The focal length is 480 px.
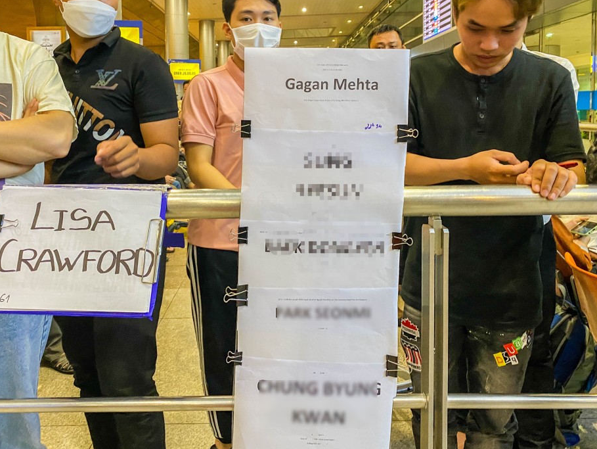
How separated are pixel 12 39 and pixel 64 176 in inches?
14.7

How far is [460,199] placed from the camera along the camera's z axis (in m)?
0.89

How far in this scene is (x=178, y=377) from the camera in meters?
2.58

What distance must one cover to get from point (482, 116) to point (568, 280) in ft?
3.76

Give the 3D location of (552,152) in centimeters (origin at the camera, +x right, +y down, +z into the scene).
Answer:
(63, -18, 120)

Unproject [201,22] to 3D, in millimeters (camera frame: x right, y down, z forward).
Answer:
(-3114, -6504, 15684)

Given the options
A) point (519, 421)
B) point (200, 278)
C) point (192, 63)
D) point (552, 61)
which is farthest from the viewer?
point (192, 63)

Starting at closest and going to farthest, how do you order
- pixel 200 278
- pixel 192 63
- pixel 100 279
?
pixel 100 279
pixel 200 278
pixel 192 63

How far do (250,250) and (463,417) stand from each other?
98 centimetres

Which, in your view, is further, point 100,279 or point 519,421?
point 519,421

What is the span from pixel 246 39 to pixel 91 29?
46 cm

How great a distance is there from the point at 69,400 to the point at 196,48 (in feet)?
66.7

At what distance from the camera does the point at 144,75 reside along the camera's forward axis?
4.42 feet

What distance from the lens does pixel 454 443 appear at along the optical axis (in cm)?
144

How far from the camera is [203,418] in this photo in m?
2.23

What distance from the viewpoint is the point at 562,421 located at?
196 cm

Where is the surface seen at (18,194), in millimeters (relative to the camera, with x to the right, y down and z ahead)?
(-527, -57, 910)

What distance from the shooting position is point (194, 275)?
5.08ft

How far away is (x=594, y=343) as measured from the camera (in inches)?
78.7

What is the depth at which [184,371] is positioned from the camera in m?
2.64

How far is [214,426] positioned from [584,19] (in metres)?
5.88

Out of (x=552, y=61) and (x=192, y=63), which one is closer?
(x=552, y=61)
